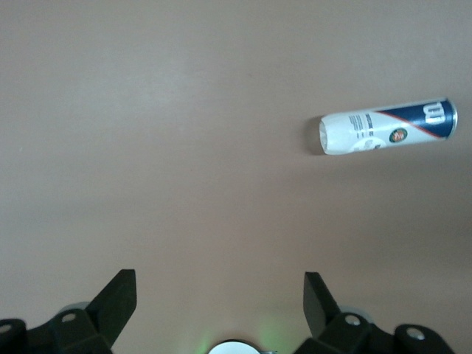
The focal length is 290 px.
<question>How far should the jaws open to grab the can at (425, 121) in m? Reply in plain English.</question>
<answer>The width of the can at (425, 121) is 0.067 m.</answer>
